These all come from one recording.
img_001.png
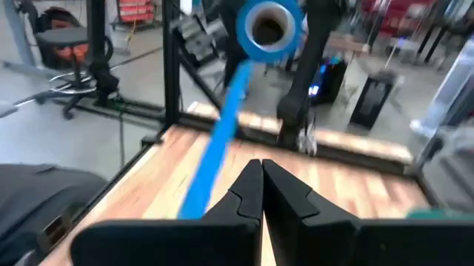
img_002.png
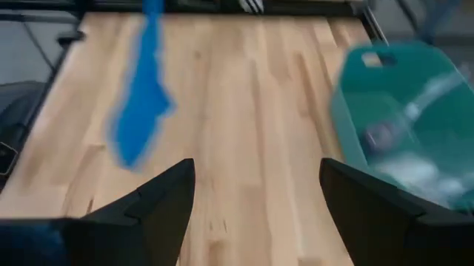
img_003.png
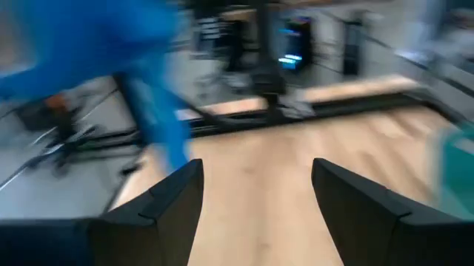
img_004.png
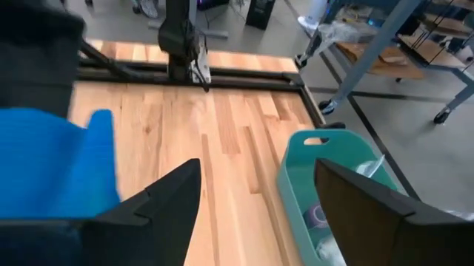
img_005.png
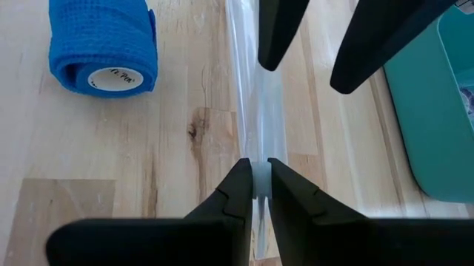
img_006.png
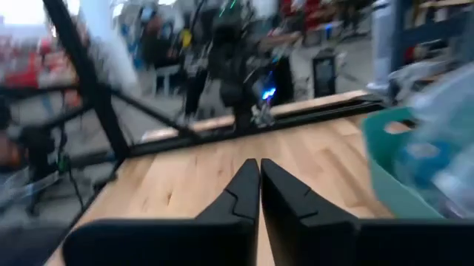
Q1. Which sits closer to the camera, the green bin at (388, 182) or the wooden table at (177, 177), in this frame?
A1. The green bin

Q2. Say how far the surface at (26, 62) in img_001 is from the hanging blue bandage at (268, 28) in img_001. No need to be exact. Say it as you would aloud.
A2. Three thousand four hundred seventy-six millimetres

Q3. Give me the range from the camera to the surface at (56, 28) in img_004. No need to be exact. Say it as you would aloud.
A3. One hundred thirty-six millimetres

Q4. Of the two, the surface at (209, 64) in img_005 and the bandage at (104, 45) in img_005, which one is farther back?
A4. The surface at (209, 64) in img_005

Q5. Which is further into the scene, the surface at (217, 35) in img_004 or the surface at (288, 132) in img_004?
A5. The surface at (217, 35) in img_004

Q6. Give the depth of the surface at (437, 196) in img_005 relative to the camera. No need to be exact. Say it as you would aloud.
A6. Two hundred eighty-eight millimetres

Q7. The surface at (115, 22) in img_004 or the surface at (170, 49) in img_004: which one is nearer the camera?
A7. The surface at (170, 49) in img_004

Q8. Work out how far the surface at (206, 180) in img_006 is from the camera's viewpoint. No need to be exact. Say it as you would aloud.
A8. Five hundred eighteen millimetres

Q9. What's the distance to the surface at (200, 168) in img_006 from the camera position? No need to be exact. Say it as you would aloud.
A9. Five hundred sixty-seven millimetres

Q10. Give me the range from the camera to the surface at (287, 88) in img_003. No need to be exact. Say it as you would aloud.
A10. Five hundred seventy-seven millimetres

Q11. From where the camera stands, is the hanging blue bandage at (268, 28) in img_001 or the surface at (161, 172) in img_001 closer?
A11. The hanging blue bandage at (268, 28) in img_001

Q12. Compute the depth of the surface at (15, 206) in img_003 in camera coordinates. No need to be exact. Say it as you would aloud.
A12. One thousand five hundred sixty-four millimetres

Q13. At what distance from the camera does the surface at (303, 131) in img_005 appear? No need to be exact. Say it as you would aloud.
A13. Two hundred thirty-five millimetres

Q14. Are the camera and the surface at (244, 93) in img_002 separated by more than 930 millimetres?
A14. No

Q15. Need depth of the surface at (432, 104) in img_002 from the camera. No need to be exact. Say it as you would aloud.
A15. Four hundred sixteen millimetres

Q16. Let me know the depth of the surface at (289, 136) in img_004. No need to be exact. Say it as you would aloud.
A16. Six hundred twenty-four millimetres

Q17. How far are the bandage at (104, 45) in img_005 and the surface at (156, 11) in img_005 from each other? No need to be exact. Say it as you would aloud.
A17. Ninety-five millimetres

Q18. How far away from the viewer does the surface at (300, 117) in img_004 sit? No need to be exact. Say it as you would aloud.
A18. Six hundred seventy-eight millimetres

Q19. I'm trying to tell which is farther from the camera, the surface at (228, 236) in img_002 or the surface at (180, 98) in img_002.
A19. The surface at (180, 98) in img_002

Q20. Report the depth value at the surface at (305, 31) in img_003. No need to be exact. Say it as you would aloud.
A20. Two thousand five hundred seventy-three millimetres

